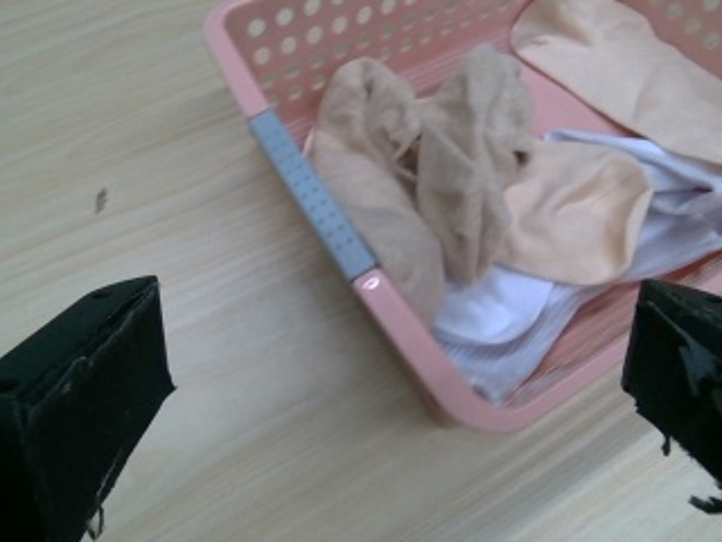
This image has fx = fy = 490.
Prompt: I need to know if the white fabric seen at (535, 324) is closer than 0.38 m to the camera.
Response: yes

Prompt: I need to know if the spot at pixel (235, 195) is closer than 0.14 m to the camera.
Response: no

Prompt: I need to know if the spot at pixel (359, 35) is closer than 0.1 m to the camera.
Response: no

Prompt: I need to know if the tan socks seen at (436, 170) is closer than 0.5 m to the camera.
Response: yes

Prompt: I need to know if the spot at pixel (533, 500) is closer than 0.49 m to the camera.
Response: yes

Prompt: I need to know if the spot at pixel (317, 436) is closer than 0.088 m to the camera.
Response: no

